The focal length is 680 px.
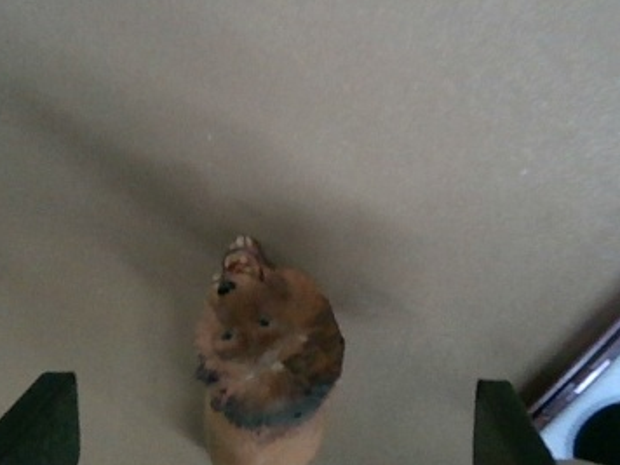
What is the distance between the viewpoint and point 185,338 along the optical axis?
210 mm

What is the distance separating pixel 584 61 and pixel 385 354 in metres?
0.104

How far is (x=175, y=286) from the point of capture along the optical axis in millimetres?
205

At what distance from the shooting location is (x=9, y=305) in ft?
0.681

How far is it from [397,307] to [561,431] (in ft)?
0.197

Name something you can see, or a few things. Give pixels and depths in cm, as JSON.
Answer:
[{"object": "lion statue", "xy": [265, 411], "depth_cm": 15.6}]

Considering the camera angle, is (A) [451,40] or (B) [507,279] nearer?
(A) [451,40]

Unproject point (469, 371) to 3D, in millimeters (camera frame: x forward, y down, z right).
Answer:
(212, 43, 49)

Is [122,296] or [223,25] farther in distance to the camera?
[122,296]

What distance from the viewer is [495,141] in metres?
0.190

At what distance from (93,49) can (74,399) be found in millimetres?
93

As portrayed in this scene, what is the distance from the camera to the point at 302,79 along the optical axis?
0.186 metres

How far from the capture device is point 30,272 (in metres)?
0.204

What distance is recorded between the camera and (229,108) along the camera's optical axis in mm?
189

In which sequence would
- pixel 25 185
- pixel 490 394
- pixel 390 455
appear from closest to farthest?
pixel 490 394
pixel 25 185
pixel 390 455

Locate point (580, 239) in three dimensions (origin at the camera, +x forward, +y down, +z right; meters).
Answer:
(0.199, 0.002, 0.080)

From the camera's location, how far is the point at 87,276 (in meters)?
0.204

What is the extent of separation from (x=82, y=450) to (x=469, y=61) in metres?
0.169
